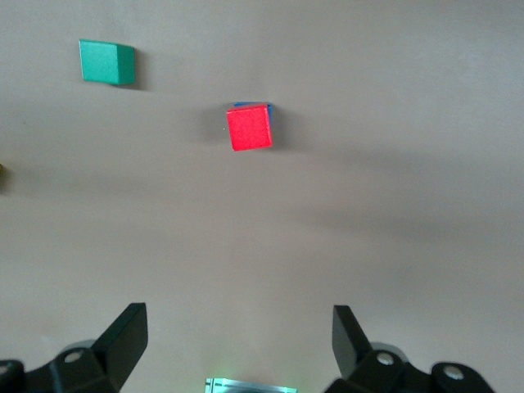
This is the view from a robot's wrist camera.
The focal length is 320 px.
- Would the hand remain short of the red block following a 16 cm forward move along its axis?
- Yes
- So if I just push forward from here, do I pass within 5 cm of the red block?
- No
